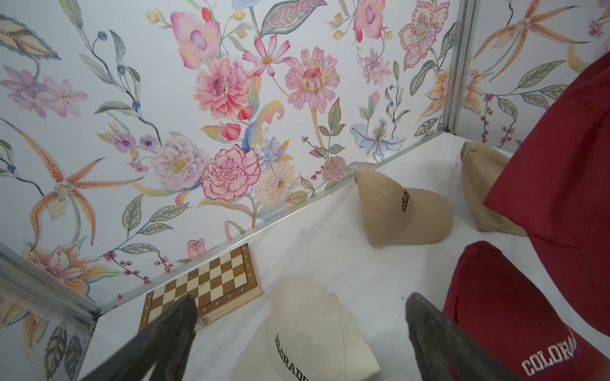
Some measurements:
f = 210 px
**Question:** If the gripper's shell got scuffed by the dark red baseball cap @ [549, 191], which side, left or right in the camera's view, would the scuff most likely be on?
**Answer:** right

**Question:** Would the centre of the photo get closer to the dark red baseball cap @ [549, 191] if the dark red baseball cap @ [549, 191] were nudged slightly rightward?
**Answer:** no

